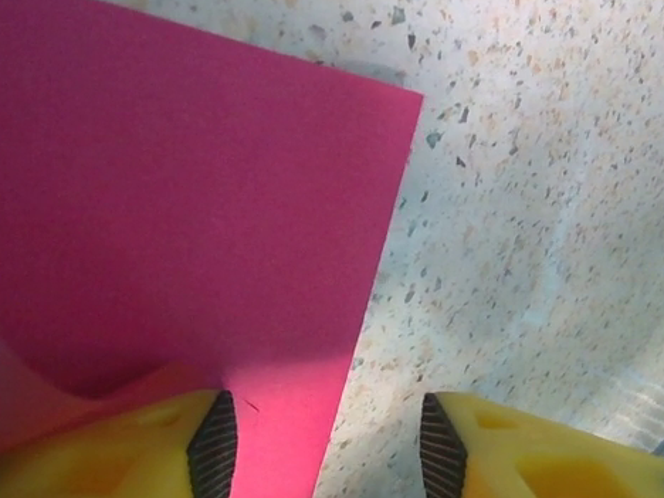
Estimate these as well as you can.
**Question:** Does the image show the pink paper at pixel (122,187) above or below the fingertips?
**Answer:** Above.

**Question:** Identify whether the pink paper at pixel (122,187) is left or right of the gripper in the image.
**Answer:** Left.

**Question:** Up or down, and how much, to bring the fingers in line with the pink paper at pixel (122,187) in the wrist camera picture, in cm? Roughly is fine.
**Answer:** 4 cm up.

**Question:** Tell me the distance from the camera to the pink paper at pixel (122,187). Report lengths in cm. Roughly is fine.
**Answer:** 7 cm.

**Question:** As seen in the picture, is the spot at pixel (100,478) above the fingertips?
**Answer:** No.

